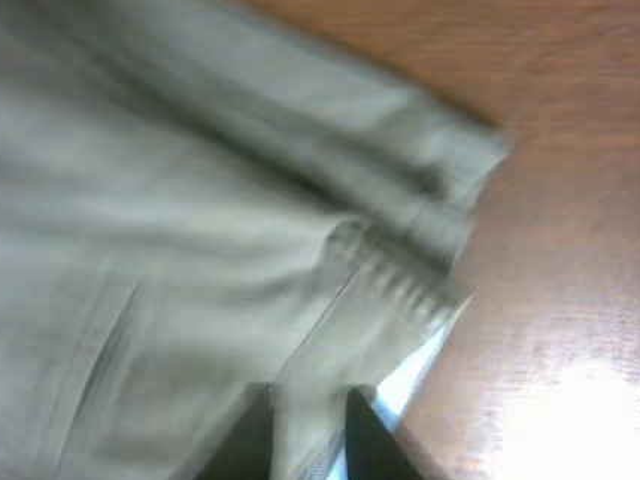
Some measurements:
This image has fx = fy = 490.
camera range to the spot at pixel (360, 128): 19 cm
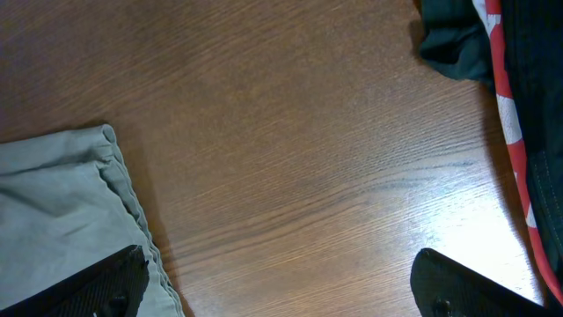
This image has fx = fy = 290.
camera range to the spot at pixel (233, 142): 27 cm
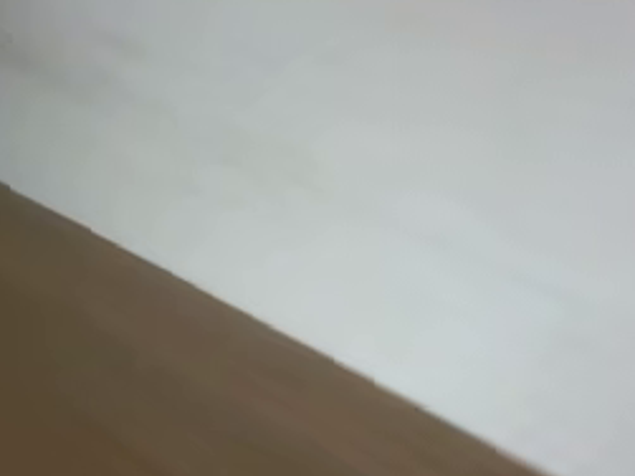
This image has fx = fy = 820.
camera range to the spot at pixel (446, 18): 63 cm
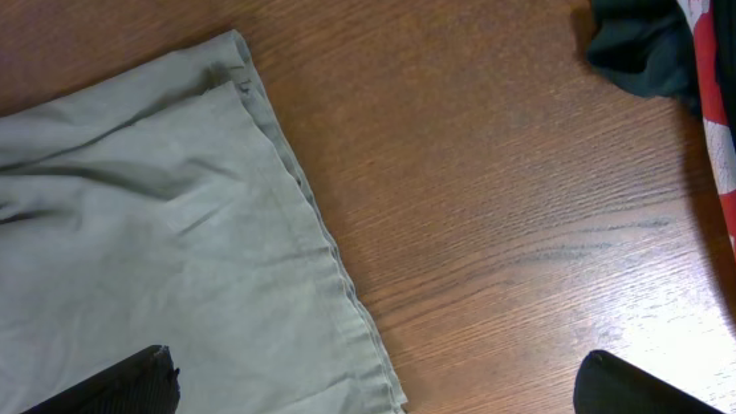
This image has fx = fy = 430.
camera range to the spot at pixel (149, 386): 8 cm
